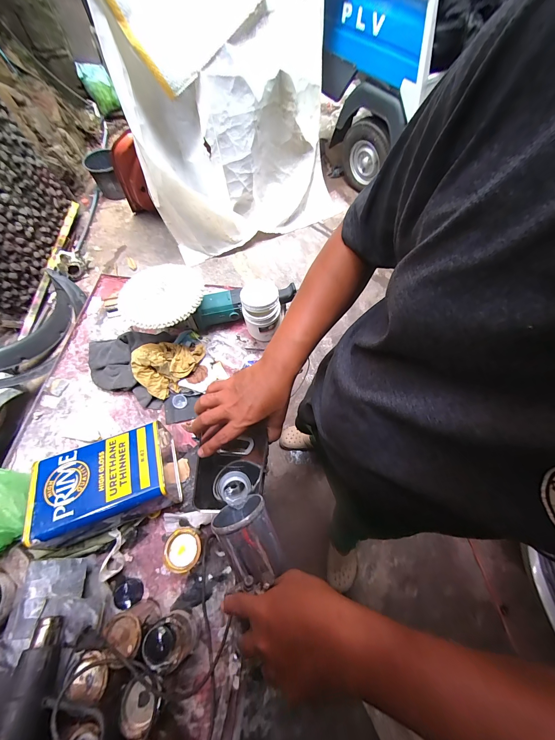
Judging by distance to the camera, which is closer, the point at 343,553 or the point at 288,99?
the point at 343,553

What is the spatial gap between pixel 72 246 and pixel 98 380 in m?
1.804

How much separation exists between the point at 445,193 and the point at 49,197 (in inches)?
101.91

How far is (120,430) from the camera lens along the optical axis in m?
0.697

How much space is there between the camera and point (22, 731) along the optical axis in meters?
0.401

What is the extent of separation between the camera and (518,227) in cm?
17.1

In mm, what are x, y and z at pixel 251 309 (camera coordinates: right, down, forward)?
(-63, -148, 681)

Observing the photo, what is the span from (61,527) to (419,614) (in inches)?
51.52

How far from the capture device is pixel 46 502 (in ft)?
1.711

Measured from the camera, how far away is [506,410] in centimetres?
20.4

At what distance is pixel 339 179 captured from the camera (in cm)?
233.7

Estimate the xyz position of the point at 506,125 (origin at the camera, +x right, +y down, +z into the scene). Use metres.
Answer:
(0.144, -0.154, 0.174)

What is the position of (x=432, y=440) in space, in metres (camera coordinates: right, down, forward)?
(0.142, 0.065, 0.253)

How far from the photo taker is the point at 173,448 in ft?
2.197

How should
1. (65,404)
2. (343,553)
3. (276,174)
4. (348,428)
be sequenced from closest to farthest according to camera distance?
(348,428), (65,404), (343,553), (276,174)

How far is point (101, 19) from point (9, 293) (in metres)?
1.367

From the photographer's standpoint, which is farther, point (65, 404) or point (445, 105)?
point (65, 404)

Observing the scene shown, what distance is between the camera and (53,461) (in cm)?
57.5

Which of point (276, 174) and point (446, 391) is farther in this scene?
point (276, 174)

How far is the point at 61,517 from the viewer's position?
1.662 feet

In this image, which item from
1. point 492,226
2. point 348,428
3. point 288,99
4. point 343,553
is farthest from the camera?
point 288,99

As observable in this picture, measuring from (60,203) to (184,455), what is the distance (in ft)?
7.628

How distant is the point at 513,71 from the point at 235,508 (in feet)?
1.721
